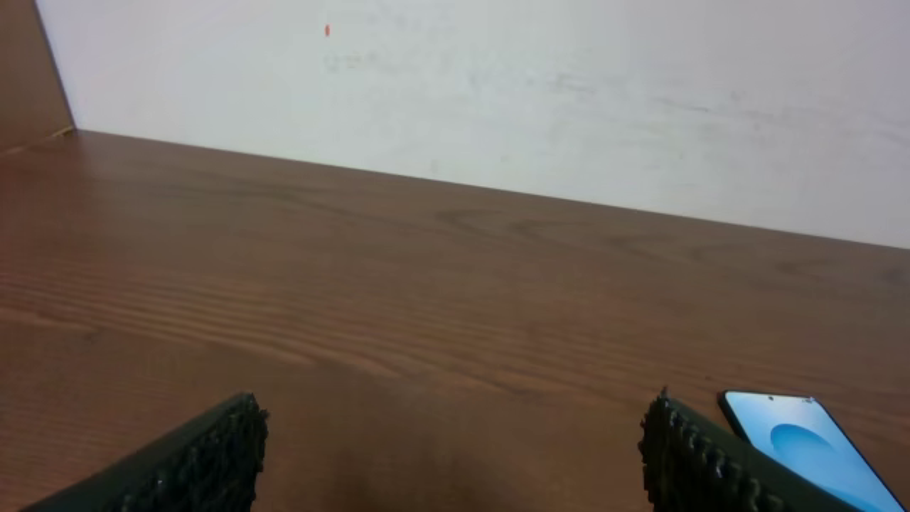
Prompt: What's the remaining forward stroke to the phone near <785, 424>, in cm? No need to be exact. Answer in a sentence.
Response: The forward distance from the fingertips along the gripper's pointing direction to the phone near <785, 424> is 16 cm.

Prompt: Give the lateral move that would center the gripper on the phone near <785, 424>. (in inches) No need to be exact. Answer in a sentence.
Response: The left-right offset of the phone near <785, 424> with respect to the end effector is 9 in to the right.

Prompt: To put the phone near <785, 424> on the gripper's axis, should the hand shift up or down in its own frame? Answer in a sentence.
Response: In the end effector's frame, pointing straight at the phone near <785, 424> requires the gripper to move down.

